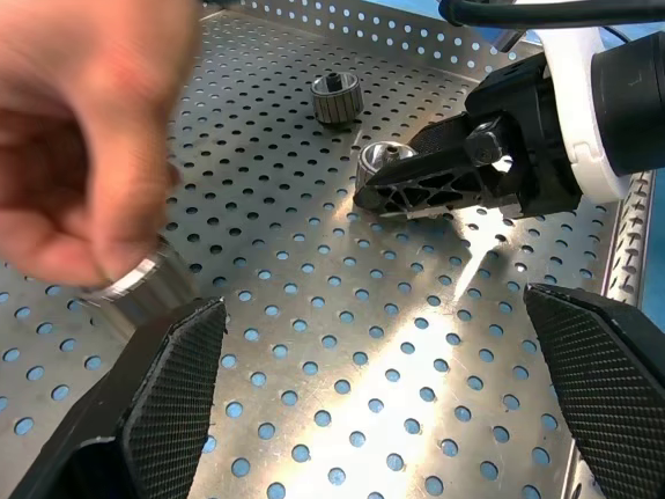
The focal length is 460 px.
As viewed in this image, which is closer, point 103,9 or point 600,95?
point 103,9

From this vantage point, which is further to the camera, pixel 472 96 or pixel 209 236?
pixel 209 236

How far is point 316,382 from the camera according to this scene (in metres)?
0.181

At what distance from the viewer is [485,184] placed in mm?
192

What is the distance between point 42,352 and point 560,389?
19.2cm

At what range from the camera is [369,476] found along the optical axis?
0.157 metres

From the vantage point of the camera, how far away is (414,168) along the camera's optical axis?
20.7cm

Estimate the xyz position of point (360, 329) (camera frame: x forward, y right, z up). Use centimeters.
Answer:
(20.0, 1.2, -3.5)

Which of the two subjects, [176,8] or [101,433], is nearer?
[101,433]

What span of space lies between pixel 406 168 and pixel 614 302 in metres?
0.140

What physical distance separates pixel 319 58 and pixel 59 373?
31.3 cm

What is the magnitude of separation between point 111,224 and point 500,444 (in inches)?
5.97

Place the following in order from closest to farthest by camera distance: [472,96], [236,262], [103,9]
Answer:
[103,9] < [472,96] < [236,262]

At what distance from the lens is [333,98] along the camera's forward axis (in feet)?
0.988

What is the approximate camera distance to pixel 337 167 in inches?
11.14

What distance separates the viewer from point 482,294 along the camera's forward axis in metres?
0.216

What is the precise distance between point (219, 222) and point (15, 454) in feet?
0.433

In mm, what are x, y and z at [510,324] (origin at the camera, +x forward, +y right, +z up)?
(204, 80, -34)

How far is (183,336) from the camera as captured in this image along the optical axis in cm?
8.2

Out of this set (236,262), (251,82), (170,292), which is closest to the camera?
(170,292)

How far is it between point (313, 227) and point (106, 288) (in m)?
0.126

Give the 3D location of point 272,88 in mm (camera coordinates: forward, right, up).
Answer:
(350, -46, 124)

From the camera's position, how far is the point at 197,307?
9.4 cm
